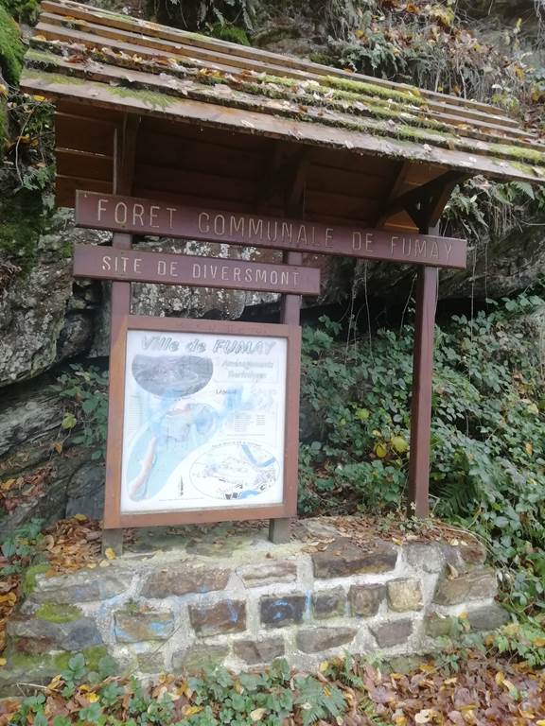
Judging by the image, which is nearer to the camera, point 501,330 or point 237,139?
point 237,139

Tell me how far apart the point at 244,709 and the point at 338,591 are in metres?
0.78

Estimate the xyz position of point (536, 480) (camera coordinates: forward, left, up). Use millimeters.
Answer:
(4160, -2220, -989)

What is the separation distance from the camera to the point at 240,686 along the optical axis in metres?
2.59

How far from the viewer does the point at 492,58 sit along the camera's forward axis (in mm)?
6500

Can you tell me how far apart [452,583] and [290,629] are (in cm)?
107

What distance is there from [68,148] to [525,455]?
4413 mm

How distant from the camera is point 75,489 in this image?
15.5 ft

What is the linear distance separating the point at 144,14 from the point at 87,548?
207 inches

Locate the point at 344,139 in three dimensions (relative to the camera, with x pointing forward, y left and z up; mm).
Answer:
(2541, -371, 1147)

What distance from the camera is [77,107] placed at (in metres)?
2.70

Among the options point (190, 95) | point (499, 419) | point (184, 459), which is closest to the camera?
point (190, 95)

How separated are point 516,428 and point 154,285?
380 cm

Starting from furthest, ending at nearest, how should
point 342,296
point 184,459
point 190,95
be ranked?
point 342,296, point 184,459, point 190,95

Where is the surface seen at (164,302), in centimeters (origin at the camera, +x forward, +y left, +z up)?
(488, 107, 59)

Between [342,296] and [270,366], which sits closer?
[270,366]

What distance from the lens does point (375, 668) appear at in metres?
2.88

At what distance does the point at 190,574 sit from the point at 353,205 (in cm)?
287

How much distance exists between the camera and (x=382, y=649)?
9.72ft

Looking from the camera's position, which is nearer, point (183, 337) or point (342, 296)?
point (183, 337)

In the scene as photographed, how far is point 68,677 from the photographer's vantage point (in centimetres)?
242

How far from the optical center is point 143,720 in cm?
235

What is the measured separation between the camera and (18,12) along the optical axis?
14.7 ft
